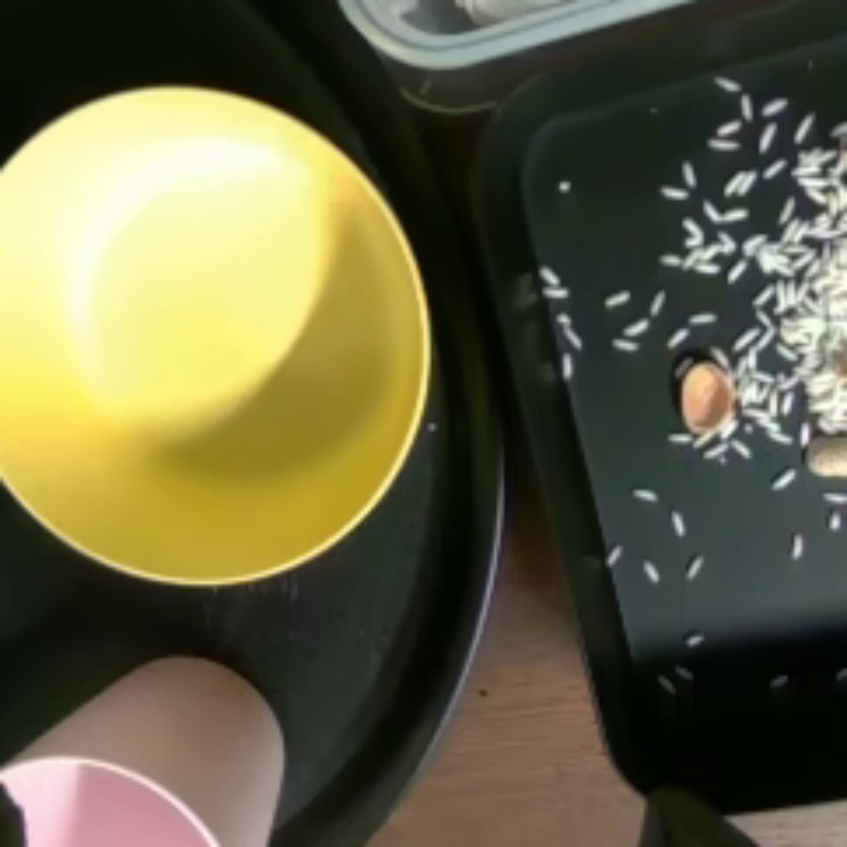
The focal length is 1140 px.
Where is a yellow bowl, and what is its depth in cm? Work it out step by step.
Pixel: (183, 295)
Edges: (190, 92), (190, 582)
Apparent span = 582 - 92 = 490 px
Real span ≈ 12.8 cm
Depth = focal length × real span / apparent span = 1140 × 12.8 / 490 = 29.8 cm
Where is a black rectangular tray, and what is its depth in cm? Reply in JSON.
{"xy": [775, 708], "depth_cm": 31.1}
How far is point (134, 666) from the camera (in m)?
0.35
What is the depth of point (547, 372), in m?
0.30
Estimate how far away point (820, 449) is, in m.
0.29
